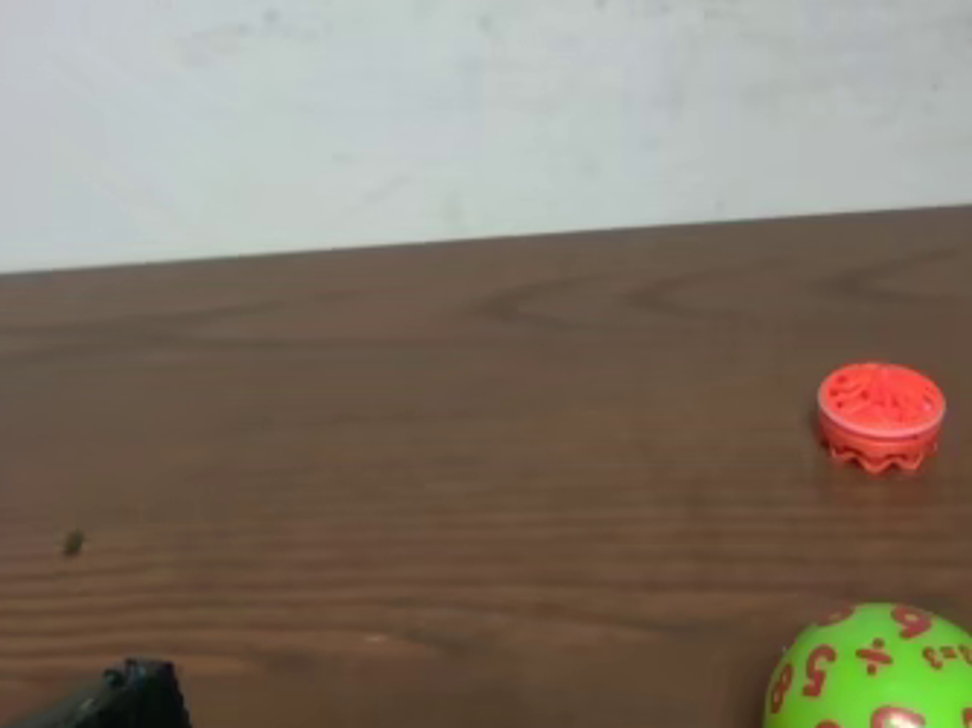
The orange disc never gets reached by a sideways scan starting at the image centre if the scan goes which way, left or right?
left
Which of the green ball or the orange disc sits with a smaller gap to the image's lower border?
the green ball
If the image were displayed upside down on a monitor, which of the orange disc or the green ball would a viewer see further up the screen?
the green ball
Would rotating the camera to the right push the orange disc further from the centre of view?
no
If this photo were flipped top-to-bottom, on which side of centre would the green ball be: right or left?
right
